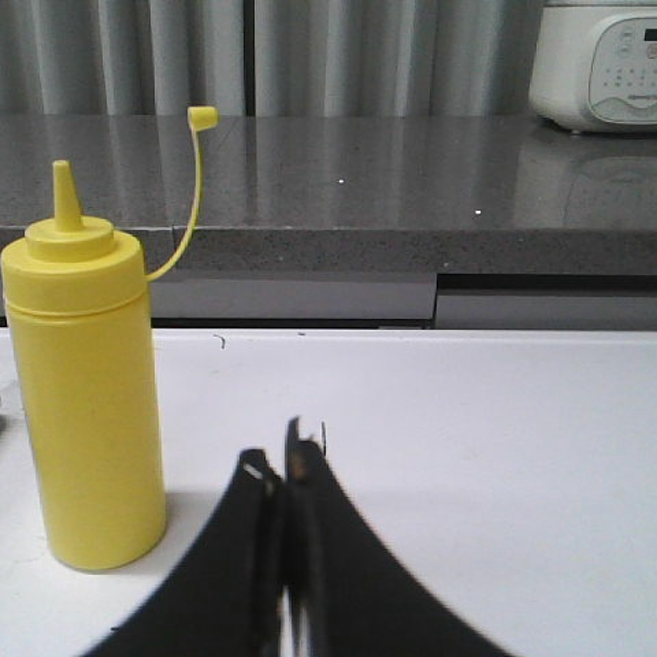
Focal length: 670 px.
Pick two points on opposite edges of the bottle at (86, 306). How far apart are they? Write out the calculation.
Real size ~ 19.9 cm
Edges: (69, 165), (119, 564)
Size in the image = sqrt((119 - 69)**2 + (564 - 165)**2) = 402 px
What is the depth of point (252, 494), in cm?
9.3
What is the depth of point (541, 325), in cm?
60.6
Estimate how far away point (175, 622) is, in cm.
6.6
